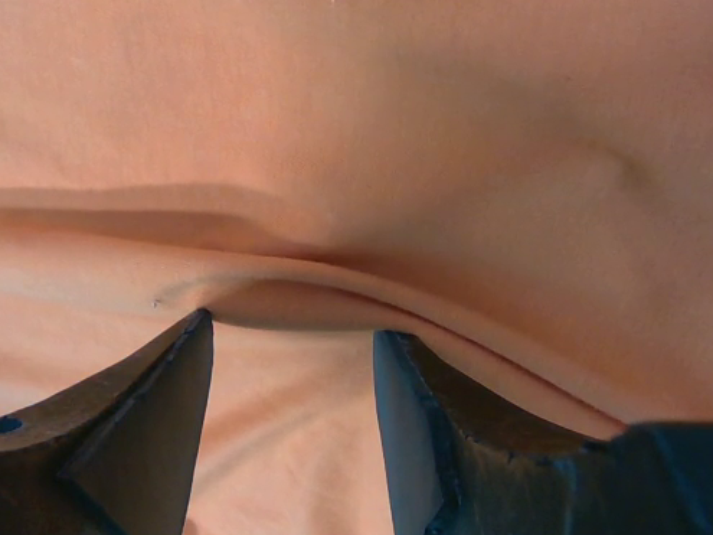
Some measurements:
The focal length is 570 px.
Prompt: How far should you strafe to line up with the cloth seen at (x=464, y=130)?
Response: 3.6cm to the right.

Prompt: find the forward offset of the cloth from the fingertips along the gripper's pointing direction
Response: 1.1cm.

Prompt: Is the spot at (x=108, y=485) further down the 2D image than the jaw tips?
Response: Yes.

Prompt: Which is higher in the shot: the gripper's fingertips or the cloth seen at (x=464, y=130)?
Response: The cloth seen at (x=464, y=130).

